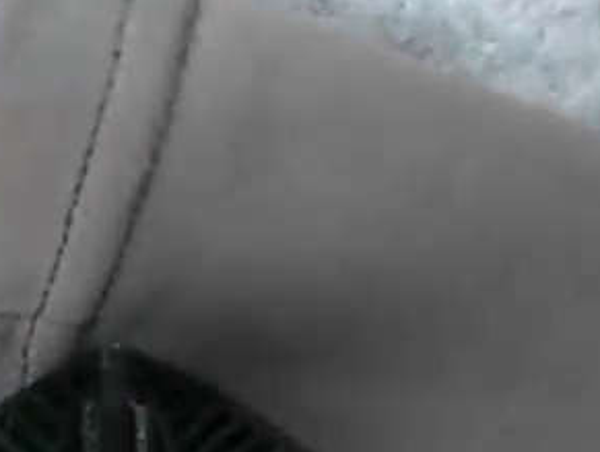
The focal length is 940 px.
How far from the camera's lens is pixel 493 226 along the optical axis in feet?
0.385

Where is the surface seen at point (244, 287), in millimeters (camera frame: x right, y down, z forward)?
(-7, 8, 115)

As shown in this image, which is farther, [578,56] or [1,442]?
[578,56]

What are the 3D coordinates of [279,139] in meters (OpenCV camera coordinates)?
(-0.002, -0.010, 0.109)

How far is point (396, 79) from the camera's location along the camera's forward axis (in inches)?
4.34

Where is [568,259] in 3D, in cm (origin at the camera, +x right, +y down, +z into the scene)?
(3.2, 0.4, 12.0)

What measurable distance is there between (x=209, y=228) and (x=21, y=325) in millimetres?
26

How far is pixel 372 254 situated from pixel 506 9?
0.033 m

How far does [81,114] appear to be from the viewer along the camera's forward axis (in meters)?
0.104

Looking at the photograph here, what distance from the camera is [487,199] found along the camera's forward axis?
11.6 cm

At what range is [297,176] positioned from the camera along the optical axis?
4.37 inches

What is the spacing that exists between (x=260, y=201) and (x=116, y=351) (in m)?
0.026

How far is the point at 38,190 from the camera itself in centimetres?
10.6

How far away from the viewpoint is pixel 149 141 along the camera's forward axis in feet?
0.349

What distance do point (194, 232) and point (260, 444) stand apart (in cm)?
2.6

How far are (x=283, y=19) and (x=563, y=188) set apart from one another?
3.9 centimetres

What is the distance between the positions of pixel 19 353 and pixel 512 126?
0.213 feet

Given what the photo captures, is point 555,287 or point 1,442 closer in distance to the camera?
point 1,442

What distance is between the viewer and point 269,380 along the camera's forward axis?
0.393ft

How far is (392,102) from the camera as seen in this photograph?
11.0 cm
